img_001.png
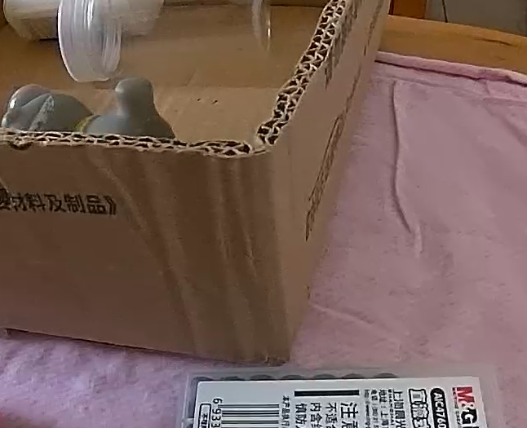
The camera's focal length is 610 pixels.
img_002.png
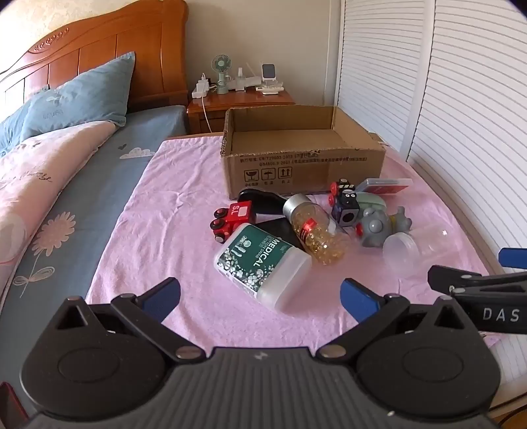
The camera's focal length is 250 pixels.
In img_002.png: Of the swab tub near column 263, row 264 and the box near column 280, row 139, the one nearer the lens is the swab tub.
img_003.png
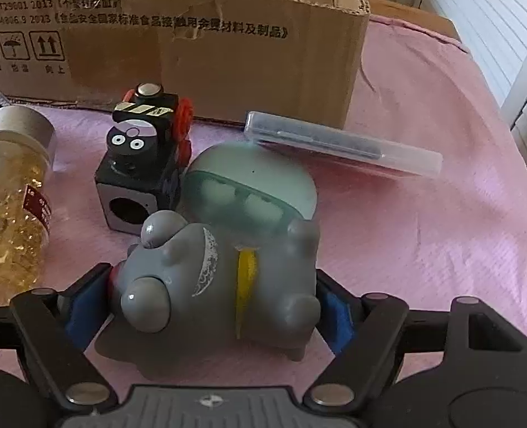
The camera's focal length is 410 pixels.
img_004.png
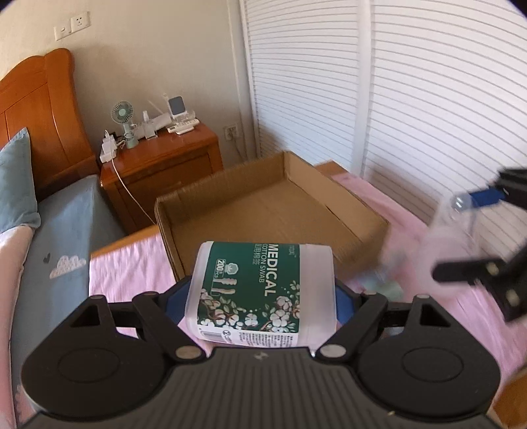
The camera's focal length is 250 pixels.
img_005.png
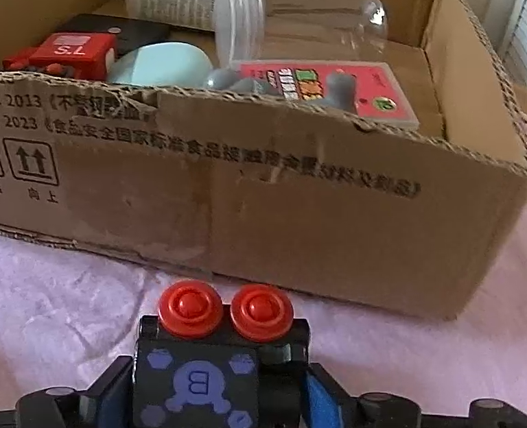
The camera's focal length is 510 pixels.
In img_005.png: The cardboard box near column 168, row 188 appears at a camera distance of sixteen centimetres.
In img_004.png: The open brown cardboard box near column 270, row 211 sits forty centimetres from the camera.
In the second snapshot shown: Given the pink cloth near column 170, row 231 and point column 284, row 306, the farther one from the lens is the pink cloth near column 170, row 231.
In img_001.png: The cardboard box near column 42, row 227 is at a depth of fourteen centimetres.
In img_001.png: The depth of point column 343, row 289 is nineteen centimetres.
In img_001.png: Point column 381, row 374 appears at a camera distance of sixteen centimetres.
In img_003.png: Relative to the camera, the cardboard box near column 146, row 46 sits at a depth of eighteen centimetres.
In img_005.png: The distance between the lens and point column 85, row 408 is nine centimetres.
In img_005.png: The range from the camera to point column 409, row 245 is sixteen centimetres.
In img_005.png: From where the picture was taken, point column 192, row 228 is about seventeen centimetres away.
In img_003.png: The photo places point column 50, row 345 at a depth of seven centimetres.
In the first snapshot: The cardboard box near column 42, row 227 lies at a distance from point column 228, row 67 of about fifteen centimetres.
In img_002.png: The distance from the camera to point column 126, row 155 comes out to sixty-nine centimetres.
